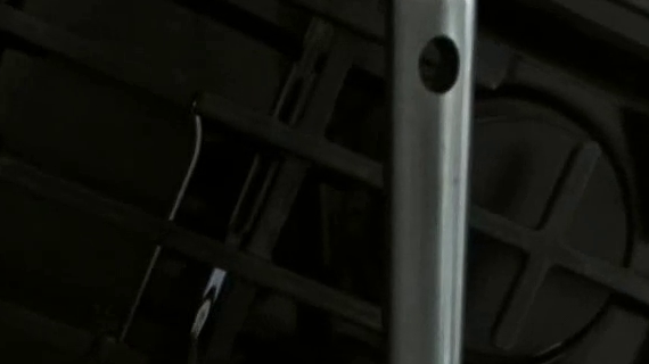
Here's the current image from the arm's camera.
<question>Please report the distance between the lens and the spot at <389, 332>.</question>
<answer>244 mm</answer>
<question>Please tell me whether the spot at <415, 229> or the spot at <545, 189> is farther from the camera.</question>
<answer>the spot at <545, 189></answer>
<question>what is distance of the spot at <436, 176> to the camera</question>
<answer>228 mm</answer>
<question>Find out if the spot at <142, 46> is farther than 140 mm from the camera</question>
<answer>yes</answer>
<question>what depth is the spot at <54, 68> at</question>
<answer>342 mm</answer>
